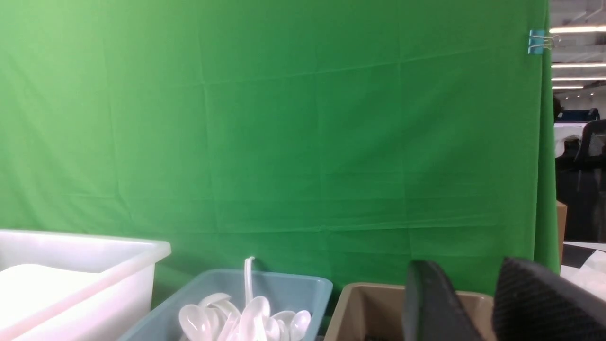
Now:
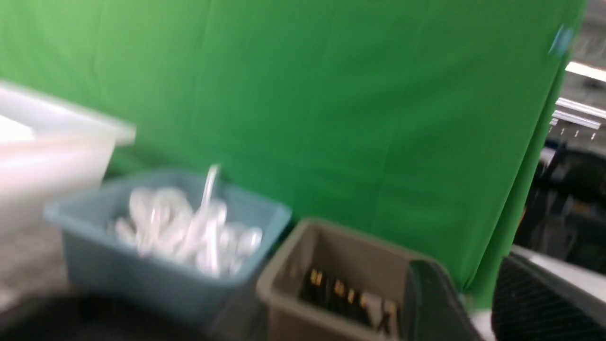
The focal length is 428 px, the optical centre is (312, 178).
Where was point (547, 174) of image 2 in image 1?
[582, 151]
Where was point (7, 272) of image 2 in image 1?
out of view
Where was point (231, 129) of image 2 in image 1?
[255, 217]
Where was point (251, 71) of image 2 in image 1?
[258, 160]
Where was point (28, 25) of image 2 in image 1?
[58, 178]
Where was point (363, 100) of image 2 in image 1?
[367, 156]
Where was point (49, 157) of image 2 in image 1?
[101, 297]
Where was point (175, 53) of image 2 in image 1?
[189, 165]
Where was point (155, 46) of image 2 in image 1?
[169, 164]
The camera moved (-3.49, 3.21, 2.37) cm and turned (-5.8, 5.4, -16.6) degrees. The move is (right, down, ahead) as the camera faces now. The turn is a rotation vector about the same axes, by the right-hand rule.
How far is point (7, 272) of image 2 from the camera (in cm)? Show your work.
Same point in image 1: out of view, so can't triangulate
Estimated depth ≈ 47.3 cm
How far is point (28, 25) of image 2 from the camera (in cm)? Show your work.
Same point in image 1: (58, 178)
Lens distortion: small
With the camera's turn undone = (58, 178) rotated by (5.8, -5.4, 16.6) degrees = (15, 49)
Disparity in y = 49 - 25 = 24 px
Pixels from centre = 49 - 178 = -129 px
Depth = (focal length * move down - pixels from centre * move ahead) / disparity = (428 * 3.21 - (-129) * 2.37) / 24 = (1373.88 - (-305.73)) / 24 = 1679.61 / 24 = 70.0 cm
